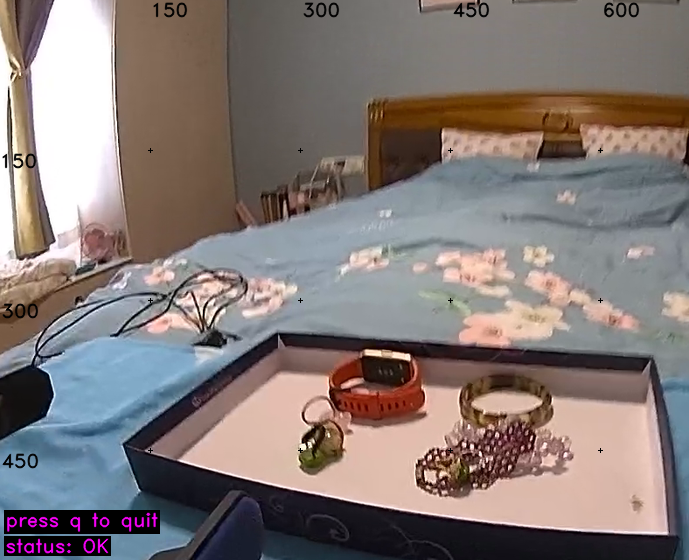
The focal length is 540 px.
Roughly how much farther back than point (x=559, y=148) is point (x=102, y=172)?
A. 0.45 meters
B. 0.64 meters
A.
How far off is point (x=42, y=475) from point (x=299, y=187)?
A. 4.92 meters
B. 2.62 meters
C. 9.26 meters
B.
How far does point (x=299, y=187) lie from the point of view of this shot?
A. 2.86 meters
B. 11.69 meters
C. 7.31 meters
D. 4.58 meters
A.
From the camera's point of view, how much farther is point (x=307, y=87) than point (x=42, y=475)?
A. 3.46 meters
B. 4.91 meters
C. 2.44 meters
C.
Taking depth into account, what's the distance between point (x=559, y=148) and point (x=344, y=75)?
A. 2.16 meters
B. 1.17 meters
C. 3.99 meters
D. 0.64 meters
B.
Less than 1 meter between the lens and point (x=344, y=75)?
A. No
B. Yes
A.
